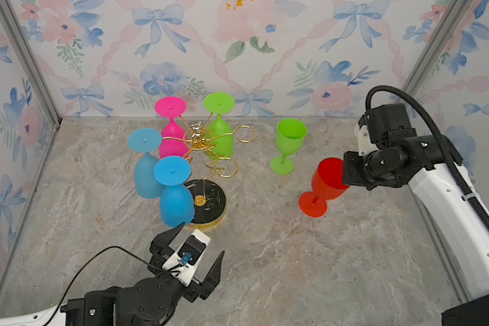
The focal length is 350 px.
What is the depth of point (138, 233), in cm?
96.6
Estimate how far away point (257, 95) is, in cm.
120.4
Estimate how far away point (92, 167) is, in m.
1.105
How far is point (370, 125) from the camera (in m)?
0.639
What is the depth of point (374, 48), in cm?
105.6
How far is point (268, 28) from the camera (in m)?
1.014
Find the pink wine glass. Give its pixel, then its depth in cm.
(175, 142), 77.2 cm
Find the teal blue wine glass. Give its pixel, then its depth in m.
(146, 141), 0.773 m
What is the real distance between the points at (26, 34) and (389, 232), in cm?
116.6
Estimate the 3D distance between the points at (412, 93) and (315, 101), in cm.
30.3
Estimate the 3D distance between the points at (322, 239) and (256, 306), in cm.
26.2
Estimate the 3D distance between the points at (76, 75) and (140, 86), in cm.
20.3
